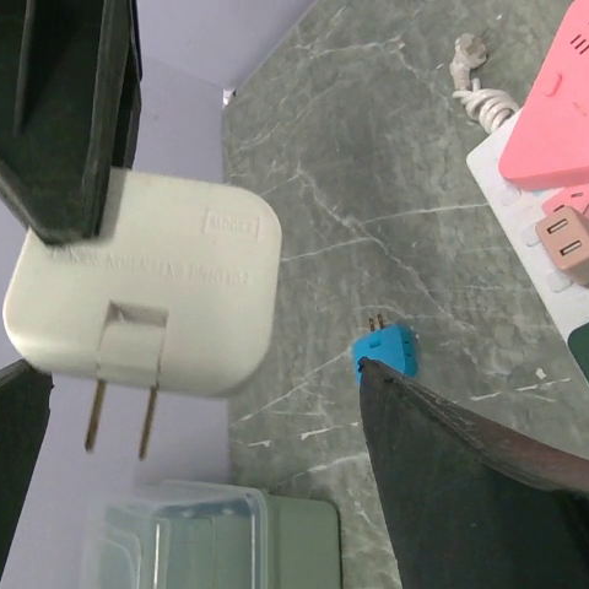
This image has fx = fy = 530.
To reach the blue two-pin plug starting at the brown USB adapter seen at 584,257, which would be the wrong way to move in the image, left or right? right
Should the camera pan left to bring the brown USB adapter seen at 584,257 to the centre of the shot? no
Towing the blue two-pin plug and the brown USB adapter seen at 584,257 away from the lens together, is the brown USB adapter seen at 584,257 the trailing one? yes
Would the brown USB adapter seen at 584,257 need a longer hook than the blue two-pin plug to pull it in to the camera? no
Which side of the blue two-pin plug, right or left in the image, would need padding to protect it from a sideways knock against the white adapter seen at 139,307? left
